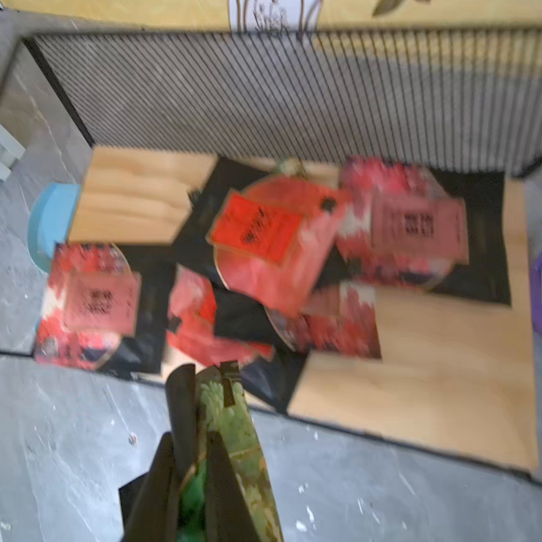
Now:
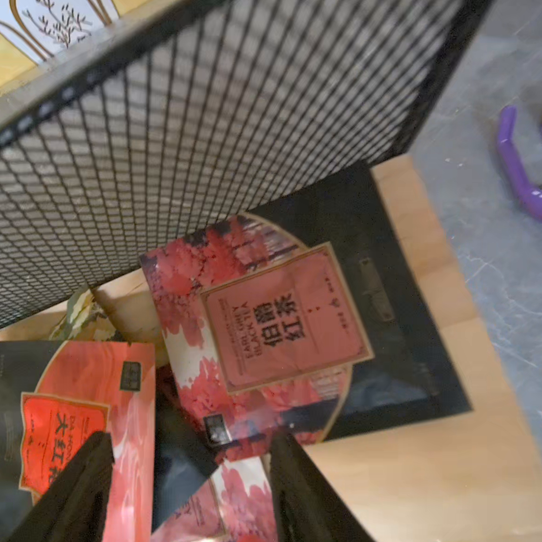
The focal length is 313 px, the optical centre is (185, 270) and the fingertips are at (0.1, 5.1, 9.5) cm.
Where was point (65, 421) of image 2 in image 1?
[266, 213]
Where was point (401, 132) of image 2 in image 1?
[526, 168]
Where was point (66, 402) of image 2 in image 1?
[270, 203]
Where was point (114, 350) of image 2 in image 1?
[318, 188]
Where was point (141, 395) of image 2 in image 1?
[331, 215]
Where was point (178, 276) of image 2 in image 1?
[366, 177]
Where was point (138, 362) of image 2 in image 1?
[335, 199]
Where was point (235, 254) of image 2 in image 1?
[408, 182]
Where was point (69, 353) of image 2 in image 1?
[280, 182]
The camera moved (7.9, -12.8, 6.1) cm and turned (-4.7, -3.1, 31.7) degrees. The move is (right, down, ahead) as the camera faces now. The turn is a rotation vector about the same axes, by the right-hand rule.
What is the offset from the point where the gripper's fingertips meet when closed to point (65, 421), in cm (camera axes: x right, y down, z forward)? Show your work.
Same point in image 1: (266, 213)
Lens distortion: small
Without the rotation = (266, 213) rotated by (4.7, 3.1, -31.7) degrees = (235, 146)
Shift in y = 146 - 421 = -275 px
Pixels from centre = 146 - 270 = -124 px
Depth = (focal length × move down - pixels from centre × move ahead) / shift = (313 × (-12.8) - (-124) × 6.1) / (-275) = (-4006.4 - (-756.4)) / (-275) = -3250 / (-275) = 11.8 cm
Right of the camera ≈ -4.5 cm
Down from the camera ≈ 5.3 cm
Offset = (right, down, depth) - fingertips = (-4.5, 5.3, 11.8) - (0.1, 5.1, 9.5) = (-4.6, 0.2, 2.3) cm
Between the fingers? no
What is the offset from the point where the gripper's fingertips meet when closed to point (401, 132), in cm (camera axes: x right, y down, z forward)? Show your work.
Same point in image 1: (526, 168)
Lens distortion: small
Without the rotation = (526, 168) rotated by (4.7, 3.1, -31.7) degrees = (459, -58)
Shift in y = -58 - 132 = -190 px
Pixels from centre = -58 - 270 = -328 px
Depth = (focal length × move down - pixels from centre × move ahead) / shift = (313 × (-12.8) - (-328) × 6.1) / (-190) = (-4006.4 - (-2000.8)) / (-190) = -2005.6 / (-190) = 10.6 cm
Right of the camera ≈ 7.3 cm
Down from the camera ≈ -4.4 cm
Offset = (right, down, depth) - fingertips = (7.3, -4.4, 10.6) - (0.1, 5.1, 9.5) = (7.2, -9.5, 1.1) cm
Between the fingers? no
